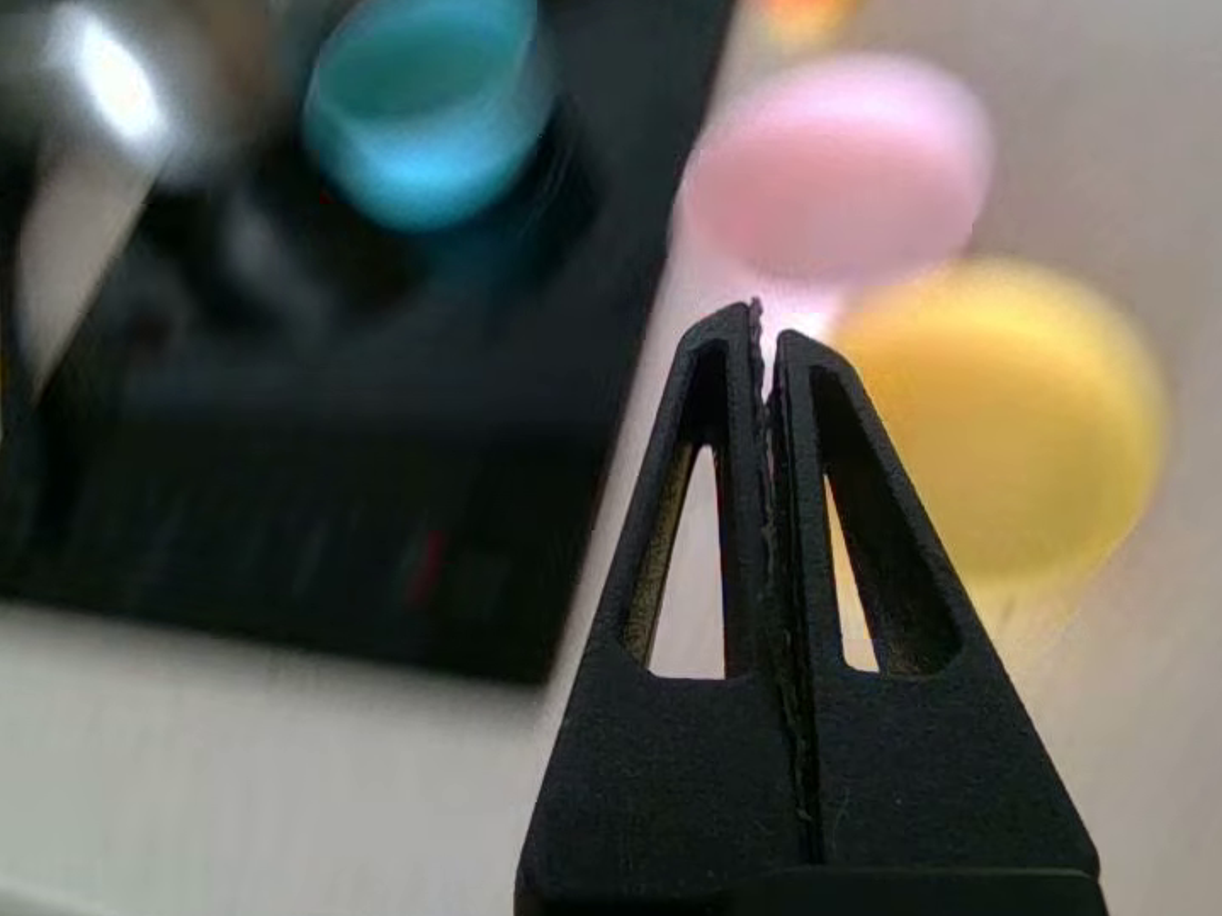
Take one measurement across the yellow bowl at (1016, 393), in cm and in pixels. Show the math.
Real size: about 11.3 cm
Edges: (948, 267), (1105, 557)
Size in pixels = sqrt((1105 - 948)^2 + (557 - 267)^2) = 330 px
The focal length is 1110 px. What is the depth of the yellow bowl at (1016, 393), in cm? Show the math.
Distance = focal length * real size / size in pixels = 1110 * 11.3 / 330 = 38.0 cm
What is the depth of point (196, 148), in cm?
56.9
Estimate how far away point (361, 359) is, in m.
0.516
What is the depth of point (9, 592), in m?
0.508
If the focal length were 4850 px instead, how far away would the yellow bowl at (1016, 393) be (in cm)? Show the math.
Distance = focal length * real size / size in pixels = 4850 * 11.3 / 330 = 166.1 cm
